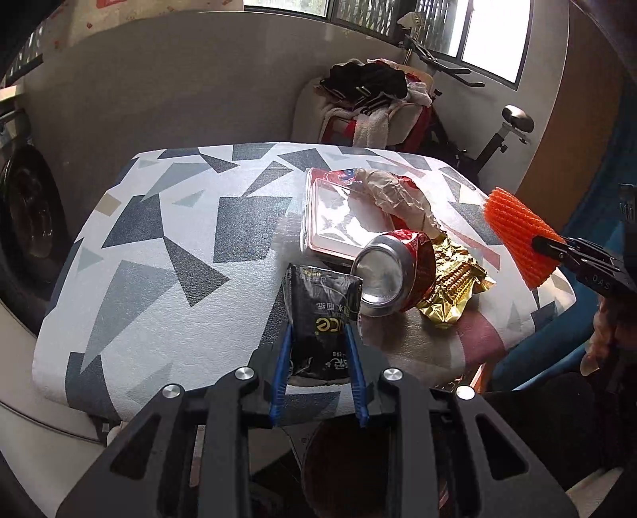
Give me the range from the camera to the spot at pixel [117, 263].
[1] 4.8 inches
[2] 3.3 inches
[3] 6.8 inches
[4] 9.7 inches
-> [4]
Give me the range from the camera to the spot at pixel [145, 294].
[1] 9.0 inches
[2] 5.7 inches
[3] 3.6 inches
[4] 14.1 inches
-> [1]
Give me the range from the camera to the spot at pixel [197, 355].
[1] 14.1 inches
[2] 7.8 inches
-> [2]
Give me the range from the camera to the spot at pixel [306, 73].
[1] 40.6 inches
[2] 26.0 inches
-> [1]
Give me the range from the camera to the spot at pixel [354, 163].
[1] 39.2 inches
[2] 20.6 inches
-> [2]
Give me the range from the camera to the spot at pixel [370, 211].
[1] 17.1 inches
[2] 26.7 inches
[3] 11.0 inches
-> [3]
